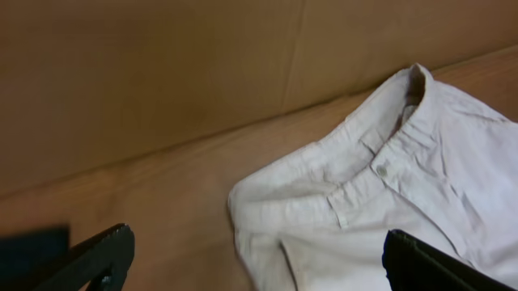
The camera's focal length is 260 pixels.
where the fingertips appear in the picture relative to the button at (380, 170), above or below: Below.
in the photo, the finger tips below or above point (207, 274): Above.
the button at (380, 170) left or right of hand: Right.
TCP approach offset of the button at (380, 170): 11 in.
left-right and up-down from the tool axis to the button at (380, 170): Right 8 in, down 6 in.
